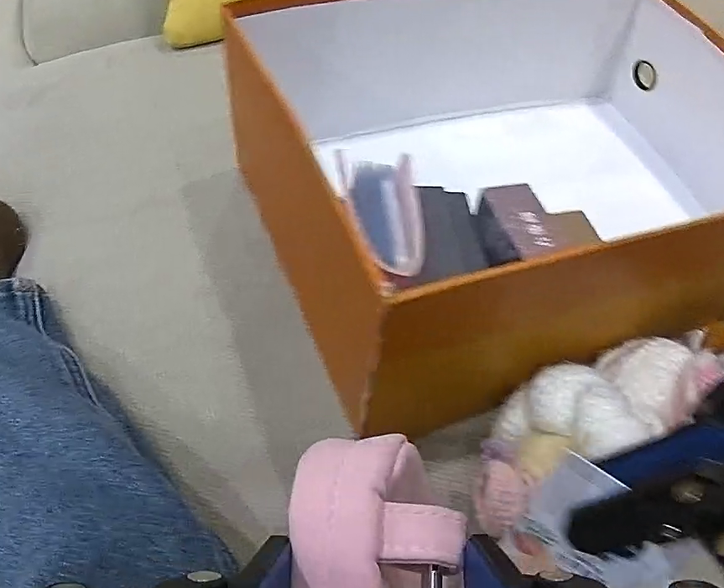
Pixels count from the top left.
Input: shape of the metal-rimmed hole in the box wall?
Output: round
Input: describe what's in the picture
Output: An open orange box with a few small items in it sits on a pale fabric surface, with a pink padded item at the gripper, some white and pink yarn-like items beside the box, and blue denim at the left.
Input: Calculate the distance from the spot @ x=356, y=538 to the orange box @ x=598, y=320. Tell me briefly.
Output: Roughly 164 mm.
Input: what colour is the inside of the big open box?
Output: The inside of the box is white.
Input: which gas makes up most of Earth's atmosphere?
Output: nitrogen
